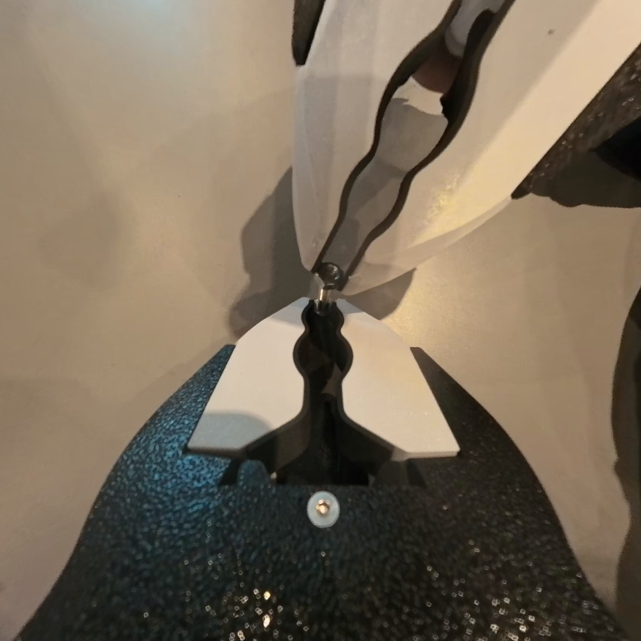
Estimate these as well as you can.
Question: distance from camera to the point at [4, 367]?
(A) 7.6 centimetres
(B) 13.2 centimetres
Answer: (B) 13.2 centimetres

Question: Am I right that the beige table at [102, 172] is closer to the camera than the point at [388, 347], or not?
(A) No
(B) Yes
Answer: (A) No

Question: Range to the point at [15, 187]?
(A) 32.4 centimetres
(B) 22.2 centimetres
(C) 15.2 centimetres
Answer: (C) 15.2 centimetres

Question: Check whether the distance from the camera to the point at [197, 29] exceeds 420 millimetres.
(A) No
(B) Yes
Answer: (A) No

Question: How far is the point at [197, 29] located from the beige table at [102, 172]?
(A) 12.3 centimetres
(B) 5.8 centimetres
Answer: (A) 12.3 centimetres

